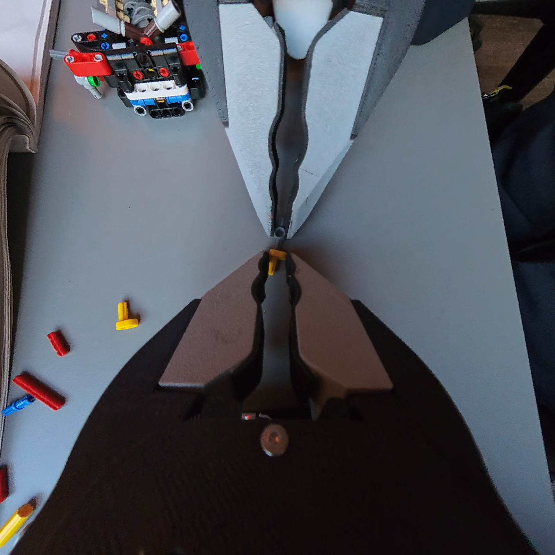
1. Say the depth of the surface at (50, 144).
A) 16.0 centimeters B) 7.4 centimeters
A) 16.0 centimeters
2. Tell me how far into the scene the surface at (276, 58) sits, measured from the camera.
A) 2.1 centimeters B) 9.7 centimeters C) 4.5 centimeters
B) 9.7 centimeters
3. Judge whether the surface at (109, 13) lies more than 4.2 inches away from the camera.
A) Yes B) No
A) Yes
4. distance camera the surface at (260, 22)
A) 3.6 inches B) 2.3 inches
A) 3.6 inches
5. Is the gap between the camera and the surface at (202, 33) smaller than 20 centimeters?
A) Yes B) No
A) Yes
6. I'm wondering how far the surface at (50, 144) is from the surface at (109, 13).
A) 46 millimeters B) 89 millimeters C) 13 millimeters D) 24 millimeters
B) 89 millimeters
